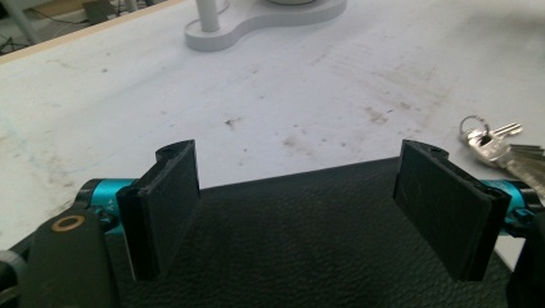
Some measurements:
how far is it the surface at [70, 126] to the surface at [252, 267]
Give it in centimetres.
around 19.2 centimetres

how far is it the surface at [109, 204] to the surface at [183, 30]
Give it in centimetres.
around 31.0 centimetres

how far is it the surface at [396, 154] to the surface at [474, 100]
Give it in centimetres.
around 10.6 centimetres

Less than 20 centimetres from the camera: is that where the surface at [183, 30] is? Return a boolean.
false

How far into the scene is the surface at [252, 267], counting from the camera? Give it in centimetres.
around 12.6 centimetres

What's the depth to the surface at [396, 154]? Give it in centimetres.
around 19.6 centimetres

